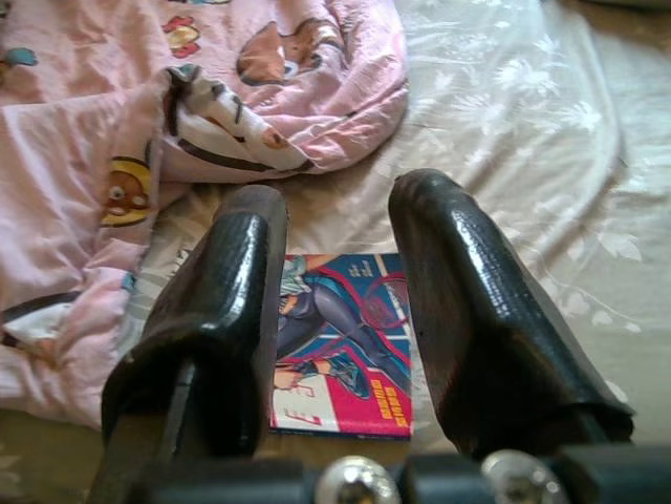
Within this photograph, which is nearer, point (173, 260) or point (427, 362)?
point (427, 362)

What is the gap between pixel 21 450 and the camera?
32.1cm

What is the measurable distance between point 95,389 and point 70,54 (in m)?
0.550

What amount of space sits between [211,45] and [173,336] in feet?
2.234

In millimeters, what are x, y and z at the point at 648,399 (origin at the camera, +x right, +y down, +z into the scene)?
(237, 113, 308)

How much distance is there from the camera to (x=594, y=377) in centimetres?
6.7

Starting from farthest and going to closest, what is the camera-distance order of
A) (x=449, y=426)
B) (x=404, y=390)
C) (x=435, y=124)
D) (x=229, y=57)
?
(x=229, y=57), (x=435, y=124), (x=404, y=390), (x=449, y=426)

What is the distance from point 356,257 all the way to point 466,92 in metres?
0.331

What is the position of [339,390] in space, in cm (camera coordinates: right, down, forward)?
(0.6, 10.6, 31.2)

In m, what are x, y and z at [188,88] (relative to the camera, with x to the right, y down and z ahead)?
(-0.144, -0.161, 0.423)

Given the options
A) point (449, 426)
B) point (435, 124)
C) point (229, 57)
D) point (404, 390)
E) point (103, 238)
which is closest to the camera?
point (449, 426)

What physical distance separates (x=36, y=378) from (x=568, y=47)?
767mm

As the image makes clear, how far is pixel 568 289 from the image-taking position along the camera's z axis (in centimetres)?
36.9

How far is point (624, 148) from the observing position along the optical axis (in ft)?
1.569

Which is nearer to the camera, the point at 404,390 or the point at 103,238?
the point at 404,390

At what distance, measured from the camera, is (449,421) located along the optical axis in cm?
8.0

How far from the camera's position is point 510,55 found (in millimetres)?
619

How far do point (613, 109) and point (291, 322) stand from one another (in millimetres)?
492

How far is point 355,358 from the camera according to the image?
325 mm

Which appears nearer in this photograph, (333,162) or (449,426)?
(449,426)

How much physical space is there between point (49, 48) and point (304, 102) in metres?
0.425

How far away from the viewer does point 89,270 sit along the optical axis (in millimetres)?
370

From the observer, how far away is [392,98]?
0.494m
